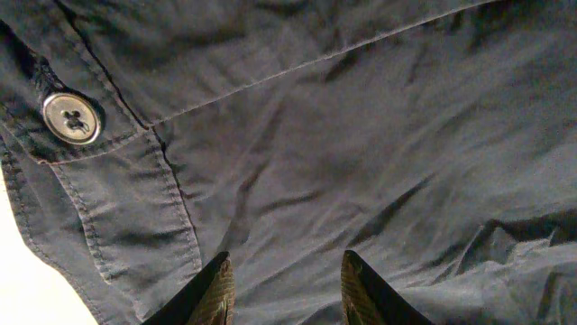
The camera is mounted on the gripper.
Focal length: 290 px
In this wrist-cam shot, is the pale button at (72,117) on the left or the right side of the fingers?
left

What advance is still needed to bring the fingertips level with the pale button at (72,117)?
3.8 cm

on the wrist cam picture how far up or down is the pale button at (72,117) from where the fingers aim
3.9 cm up

